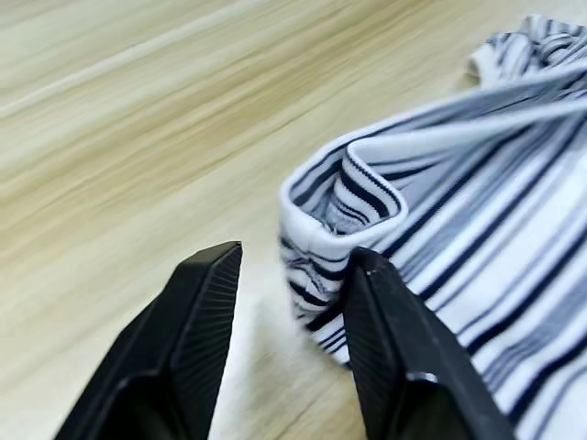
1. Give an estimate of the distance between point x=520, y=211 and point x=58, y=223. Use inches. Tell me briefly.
8.9 inches or so.
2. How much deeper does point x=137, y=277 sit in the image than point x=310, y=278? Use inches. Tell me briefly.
By about 1.2 inches.
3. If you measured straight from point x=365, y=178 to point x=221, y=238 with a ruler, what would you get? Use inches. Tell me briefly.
Roughly 2.8 inches.
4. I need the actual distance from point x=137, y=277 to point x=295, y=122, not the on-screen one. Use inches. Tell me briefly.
~4.8 inches
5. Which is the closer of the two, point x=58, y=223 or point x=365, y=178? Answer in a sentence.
Point x=365, y=178 is closer to the camera.
